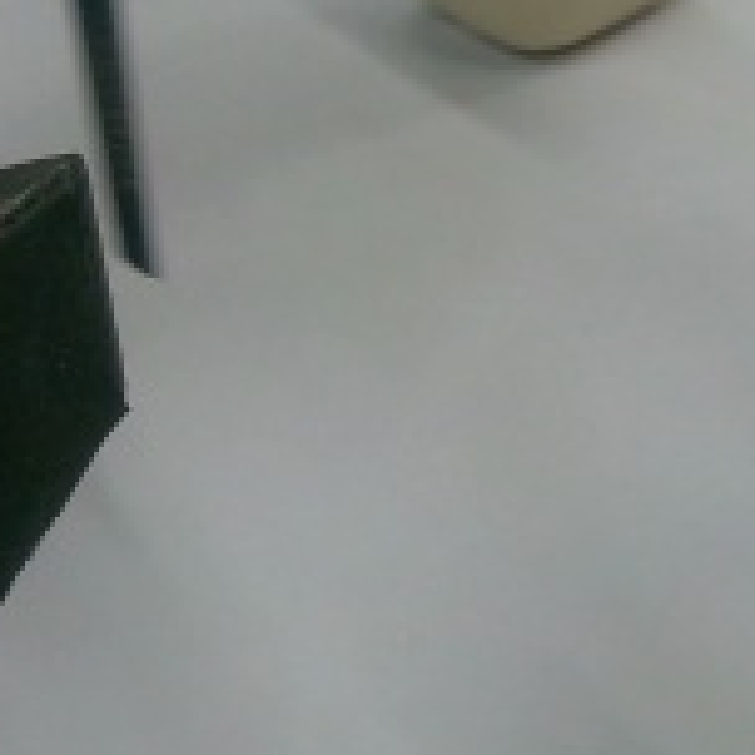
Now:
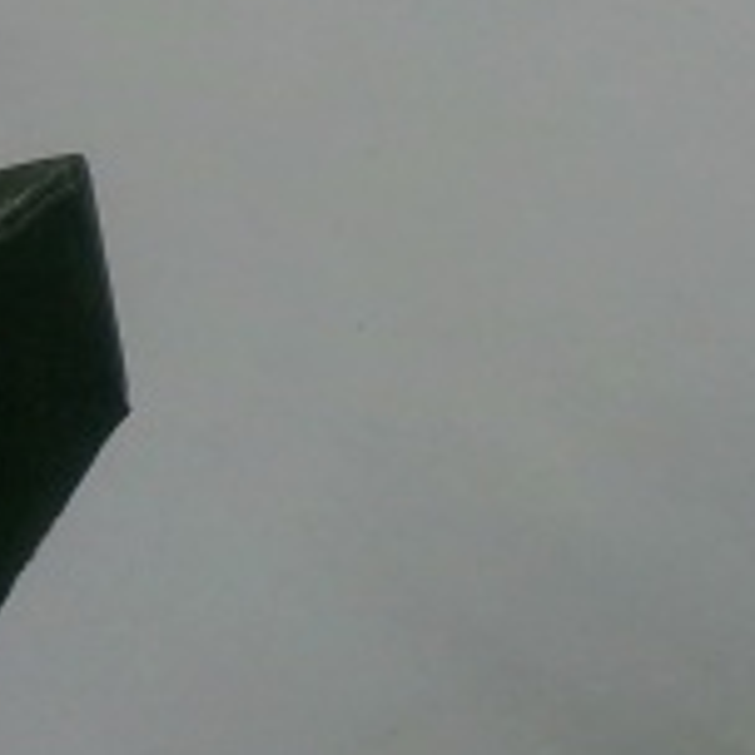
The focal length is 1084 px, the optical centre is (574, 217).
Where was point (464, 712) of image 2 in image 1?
out of view
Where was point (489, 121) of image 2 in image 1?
out of view
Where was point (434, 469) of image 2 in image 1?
out of view
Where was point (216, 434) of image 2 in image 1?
out of view
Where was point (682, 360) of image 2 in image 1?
out of view
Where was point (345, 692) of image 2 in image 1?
out of view
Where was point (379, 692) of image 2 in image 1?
out of view
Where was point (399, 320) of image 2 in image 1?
out of view
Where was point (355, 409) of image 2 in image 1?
out of view
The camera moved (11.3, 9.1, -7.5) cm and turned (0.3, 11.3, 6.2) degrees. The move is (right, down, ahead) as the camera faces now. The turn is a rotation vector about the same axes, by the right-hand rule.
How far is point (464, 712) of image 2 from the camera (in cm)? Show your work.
In image 1: out of view, so can't triangulate
Depth by eye ≈ 14.6 cm
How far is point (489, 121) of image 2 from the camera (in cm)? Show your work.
In image 1: out of view, so can't triangulate
Depth by eye ≈ 26.2 cm
